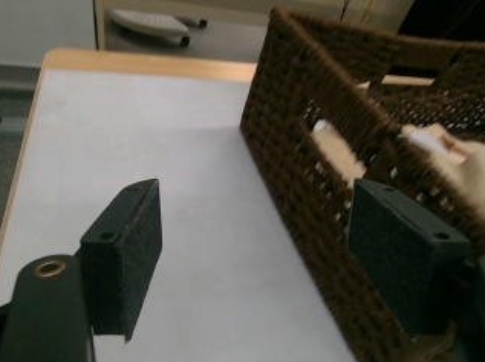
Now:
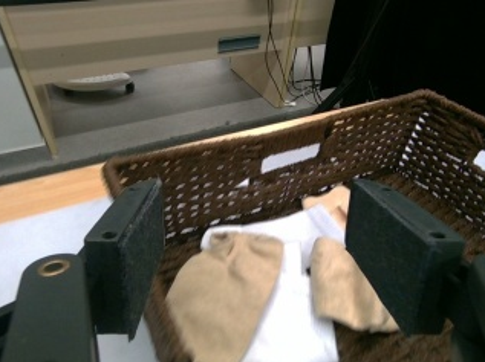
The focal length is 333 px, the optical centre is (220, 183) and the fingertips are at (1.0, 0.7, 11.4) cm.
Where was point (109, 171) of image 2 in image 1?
[284, 17]
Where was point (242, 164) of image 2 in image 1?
[373, 62]
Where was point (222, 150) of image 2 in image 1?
[367, 38]
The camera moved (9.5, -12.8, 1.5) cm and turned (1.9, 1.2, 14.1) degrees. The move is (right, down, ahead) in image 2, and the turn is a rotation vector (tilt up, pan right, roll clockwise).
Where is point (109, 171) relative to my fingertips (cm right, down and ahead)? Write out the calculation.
Match in image 1: (284, 17)
Lens distortion: small
With the camera's turn undone = (284, 17) rotated by (-1.9, -1.2, -14.1) degrees = (236, 21)
Shift in y = 21 − 171 = -150 px
Pixels from centre = 21 − 183 = -162 px
Depth = (focal length × move down − pixels from centre × move ahead) / shift = (333 × (-12.8) − (-162) × 1.5) / (-150) = (-4262.4 − (-243)) / (-150) = -4019.4 / (-150) = 26.8 cm
Right of the camera = (x − centre x) × depth / focal length = (109 − 220) × 26.8 / 333 = -8.9 cm
Down from the camera = (y − centre y) × depth / focal length = (171 − 183) × 26.8 / 333 = -1.0 cm
From the fingertips = (right, down, depth) − fingertips = (-8.9, -1.0, 26.8) − (1.0, 0.7, 11.4) = (-9.9, -1.7, 15.4) cm
Is that point where the fingertips would close? no
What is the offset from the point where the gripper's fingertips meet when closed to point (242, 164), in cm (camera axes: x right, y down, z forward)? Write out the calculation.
Match in image 1: (373, 62)
Lens distortion: small
With the camera's turn undone = (373, 62) rotated by (-1.9, -1.2, -14.1) degrees = (331, 43)
Shift in y = 43 − 164 = -121 px
Pixels from centre = 43 − 183 = -140 px
Depth = (focal length × move down − pixels from centre × move ahead) / shift = (333 × (-12.8) − (-140) × 1.5) / (-121) = (-4262.4 − (-210)) / (-121) = -4052.4 / (-121) = 33.5 cm
Right of the camera = (x − centre x) × depth / focal length = (242 − 220) × 33.5 / 333 = 2.2 cm
Down from the camera = (y − centre y) × depth / focal length = (164 − 183) × 33.5 / 333 = -1.9 cm
From the fingertips = (right, down, depth) − fingertips = (2.2, -1.9, 33.5) − (1.0, 0.7, 11.4) = (1.2, -2.6, 22.1) cm
Is that point where the fingertips would close? no
